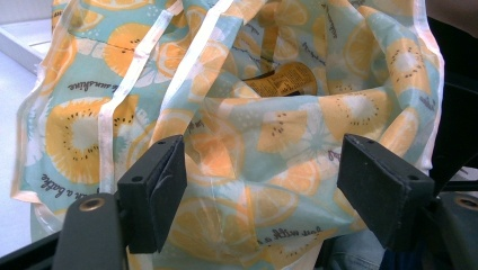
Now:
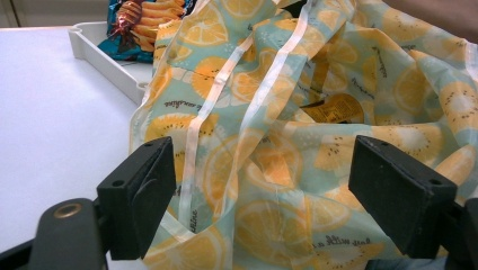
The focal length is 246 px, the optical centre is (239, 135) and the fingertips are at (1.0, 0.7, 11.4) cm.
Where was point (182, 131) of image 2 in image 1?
[91, 119]
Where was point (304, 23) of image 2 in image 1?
out of view
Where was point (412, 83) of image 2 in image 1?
[361, 44]
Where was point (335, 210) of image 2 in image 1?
[281, 200]
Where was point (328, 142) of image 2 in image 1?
[271, 120]
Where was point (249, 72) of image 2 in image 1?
[179, 41]
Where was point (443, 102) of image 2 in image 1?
[389, 62]
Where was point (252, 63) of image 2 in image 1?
[183, 29]
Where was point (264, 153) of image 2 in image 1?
[199, 139]
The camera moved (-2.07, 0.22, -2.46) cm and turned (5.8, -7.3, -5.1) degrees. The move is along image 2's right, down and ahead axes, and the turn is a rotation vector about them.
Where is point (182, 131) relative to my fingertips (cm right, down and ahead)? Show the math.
In image 1: (91, 119)
Lens distortion: small
With the camera's turn undone = (91, 119) rotated by (-5.8, 7.3, 5.1) degrees = (132, 133)
Shift in x = 132 - 182 = -50 px
Pixels from centre = 132 - 239 = -107 px
Depth = (focal length × move right - pixels from centre × move ahead) / shift = (246 × (-2.07) - (-107) × (-2.46)) / (-50) = (-509.22 - 263.22) / (-50) = -772.44 / (-50) = 15.4 cm
Right of the camera = (x - centre x) × depth / focal length = (182 - 239) × 15.4 / 246 = -3.6 cm
Down from the camera = (y - centre y) × depth / focal length = (131 - 135) × 15.4 / 246 = -0.3 cm
Offset = (right, down, depth) - fingertips = (-3.6, -0.3, 15.4) - (1.0, 0.7, 11.4) = (-4.6, -1.0, 4.0) cm
Between the fingers? no
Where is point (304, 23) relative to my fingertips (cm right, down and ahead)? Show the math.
In image 1: out of view, so can't triangulate
Depth ≈ 18.1 cm
Right of the camera ≈ 4.9 cm
Down from the camera ≈ -8.4 cm
Offset = (right, down, depth) - fingertips = (4.9, -8.4, 18.1) - (1.0, 0.7, 11.4) = (3.9, -9.1, 6.7) cm
Between the fingers? no
